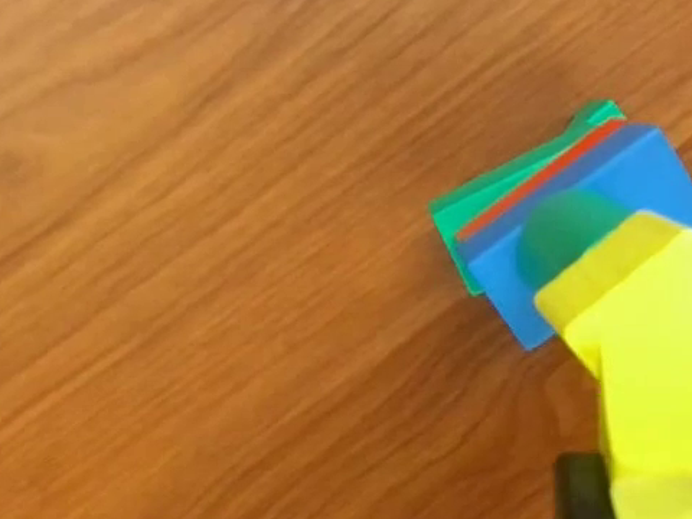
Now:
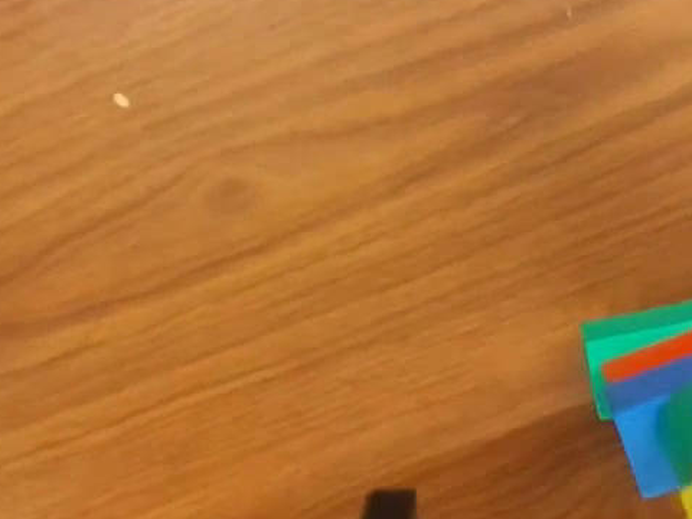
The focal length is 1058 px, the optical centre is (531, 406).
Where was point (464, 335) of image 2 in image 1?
[313, 258]
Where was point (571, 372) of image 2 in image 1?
[440, 266]
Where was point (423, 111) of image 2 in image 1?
[193, 21]
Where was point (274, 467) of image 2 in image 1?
[152, 459]
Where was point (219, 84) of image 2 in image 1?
out of view
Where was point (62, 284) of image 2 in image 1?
out of view
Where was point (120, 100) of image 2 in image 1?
out of view
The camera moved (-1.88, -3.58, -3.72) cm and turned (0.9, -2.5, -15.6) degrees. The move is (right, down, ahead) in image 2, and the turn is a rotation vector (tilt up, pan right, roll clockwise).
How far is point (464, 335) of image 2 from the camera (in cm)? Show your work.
Same point in image 1: (313, 258)
Lens distortion: small
Corrected for the turn = (313, 258) rotated by (-0.9, 2.5, 15.6) degrees = (406, 229)
Parallax in y = 229 - 335 = -106 px
Pixels from centre = 229 - 406 = -177 px
Depth = (focal length * move down - pixels from centre * move ahead) / parallax = (1058 * (-3.58) - (-177) * (-3.72)) / (-106) = (-3787.64 - 658.44) / (-106) = -4446.08 / (-106) = 41.9 cm
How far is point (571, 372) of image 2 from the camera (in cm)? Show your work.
Same point in image 1: (440, 266)
Lens distortion: small
Corrected for the turn = (440, 266) rotated by (-0.9, 2.5, 15.6) degrees = (524, 270)
Parallax in y = 270 - 372 = -102 px
Pixels from centre = 270 - 406 = -136 px
Depth = (focal length * move down - pixels from centre * move ahead) / parallax = (1058 * (-3.58) - (-136) * (-3.72)) / (-102) = (-3787.64 - 505.92) / (-102) = -4293.56 / (-102) = 42.1 cm
